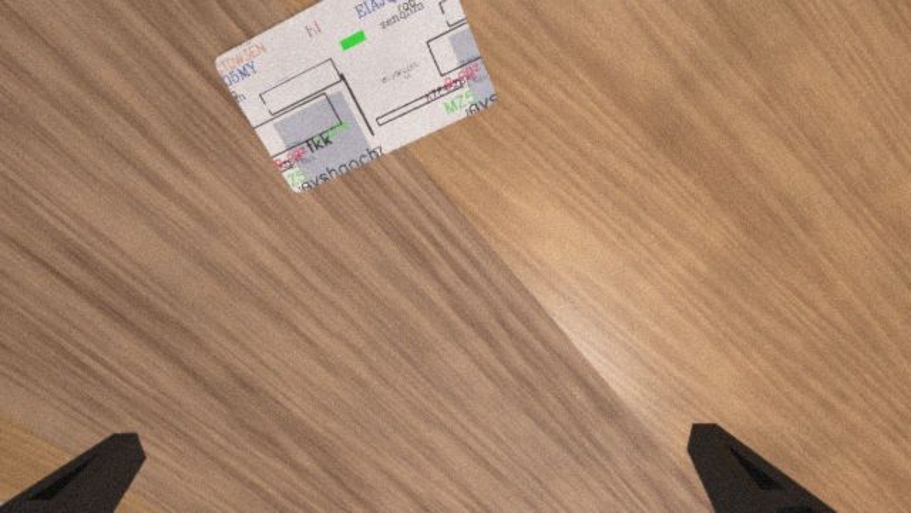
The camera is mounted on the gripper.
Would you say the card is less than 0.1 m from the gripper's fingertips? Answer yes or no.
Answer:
No
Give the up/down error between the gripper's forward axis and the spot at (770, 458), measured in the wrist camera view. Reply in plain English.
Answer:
Moving 0.137 m down aligns it.
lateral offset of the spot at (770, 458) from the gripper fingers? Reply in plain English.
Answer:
For the spot at (770, 458): 0.175 m right.
